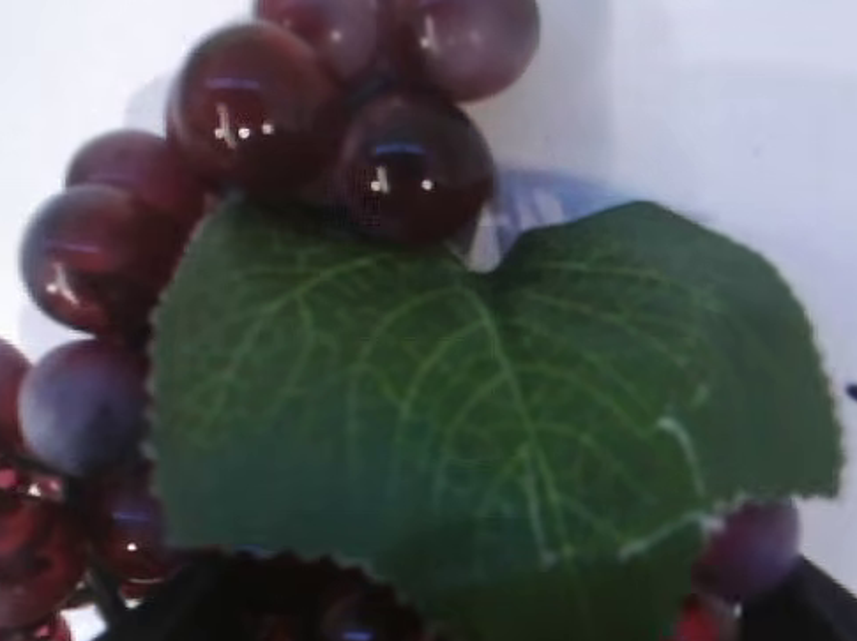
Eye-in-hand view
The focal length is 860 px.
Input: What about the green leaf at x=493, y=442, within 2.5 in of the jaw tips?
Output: yes
